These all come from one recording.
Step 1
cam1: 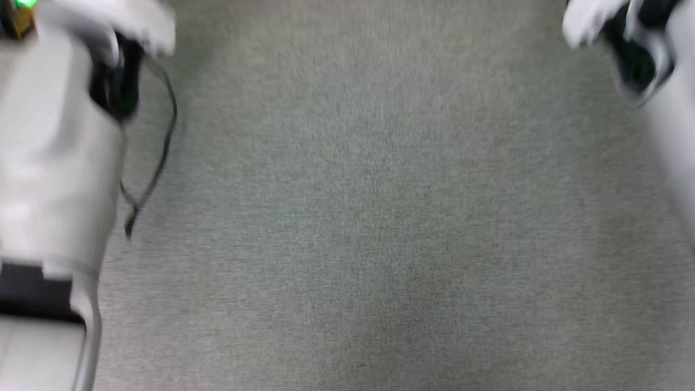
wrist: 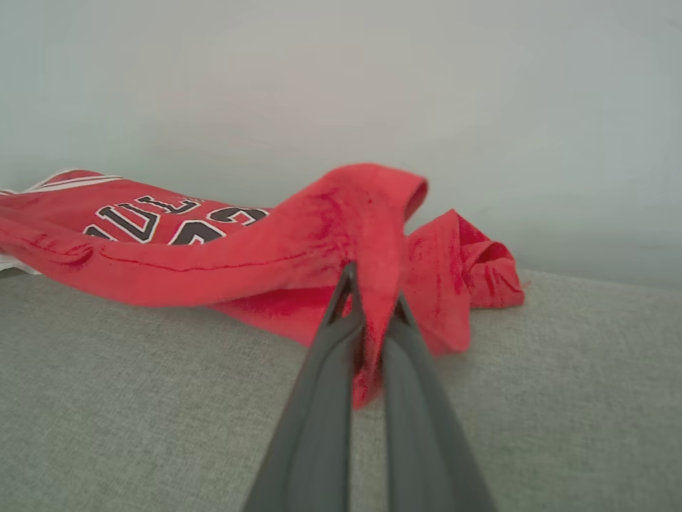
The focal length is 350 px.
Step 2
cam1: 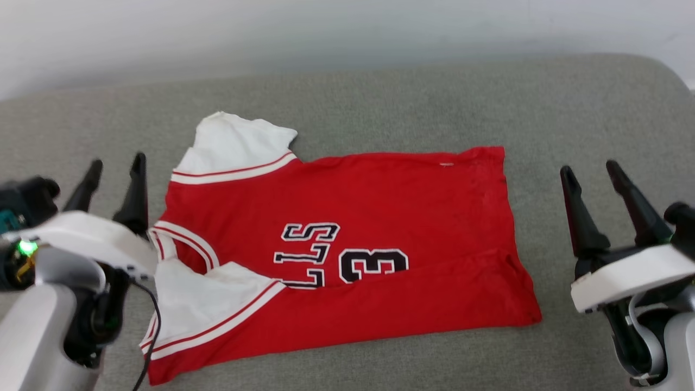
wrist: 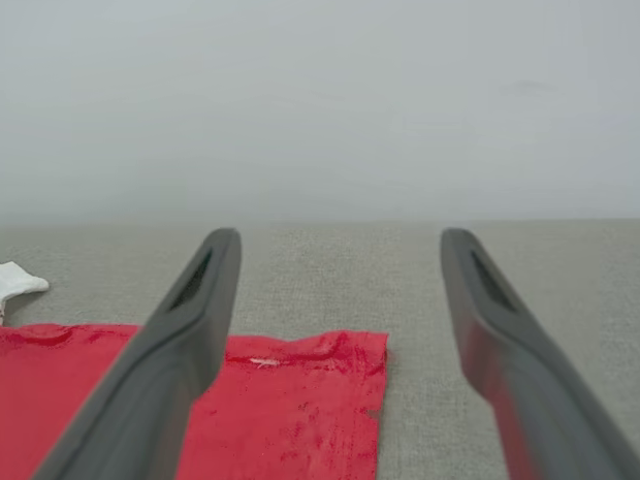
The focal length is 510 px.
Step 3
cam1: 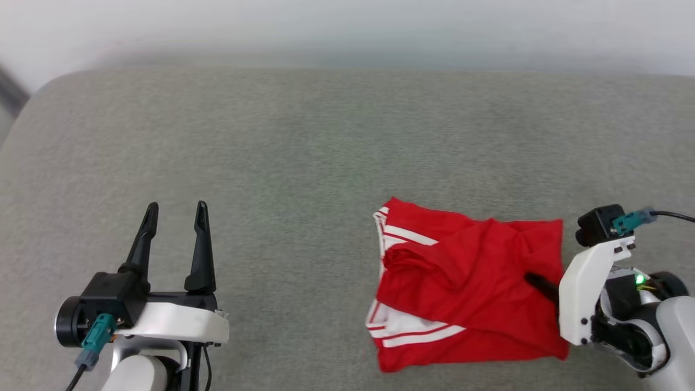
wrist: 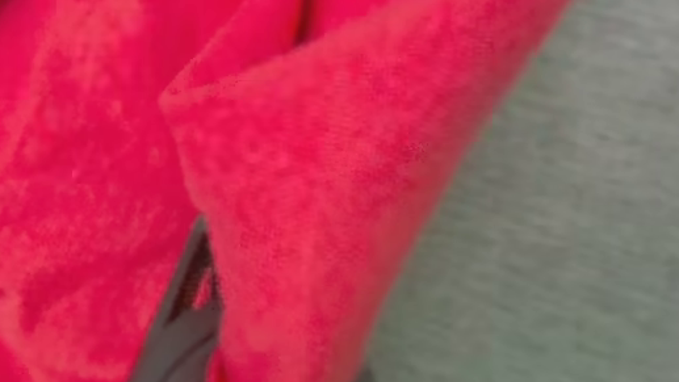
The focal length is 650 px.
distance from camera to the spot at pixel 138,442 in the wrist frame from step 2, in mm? 67
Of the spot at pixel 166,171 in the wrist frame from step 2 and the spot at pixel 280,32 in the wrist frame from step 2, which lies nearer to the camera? spot at pixel 280,32 in the wrist frame from step 2
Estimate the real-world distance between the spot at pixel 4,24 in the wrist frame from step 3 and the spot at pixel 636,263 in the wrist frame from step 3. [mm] 132
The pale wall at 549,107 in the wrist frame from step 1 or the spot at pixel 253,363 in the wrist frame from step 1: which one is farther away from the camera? pale wall at 549,107 in the wrist frame from step 1
